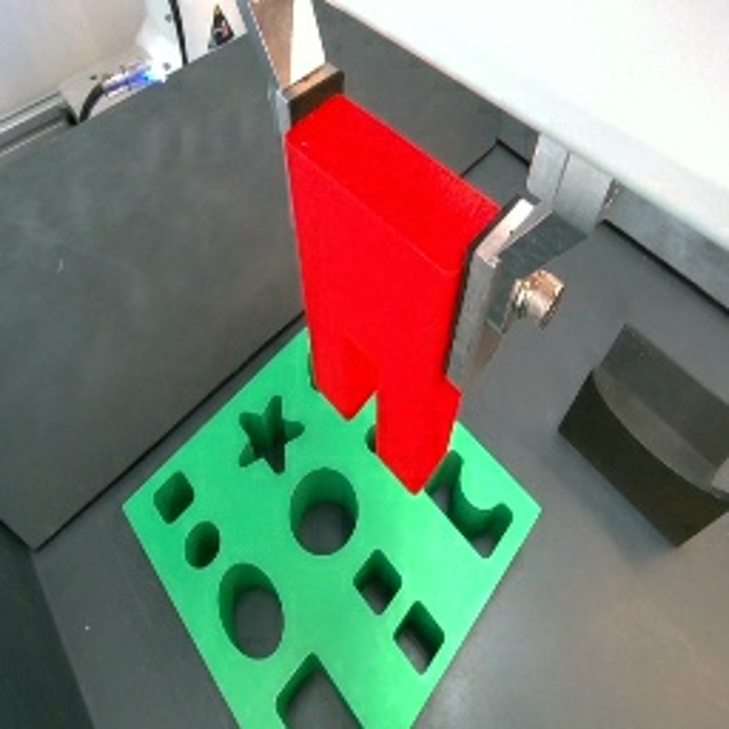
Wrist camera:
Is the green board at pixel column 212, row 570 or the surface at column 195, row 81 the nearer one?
the green board at pixel column 212, row 570
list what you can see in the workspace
A red block held in metal gripper jaws, a green board with shaped holes, and a dark block with a curved face on a grey surface.
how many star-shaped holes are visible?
There is one star-shaped hole.
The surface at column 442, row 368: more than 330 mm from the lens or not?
no
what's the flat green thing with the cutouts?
a shape-sorting board
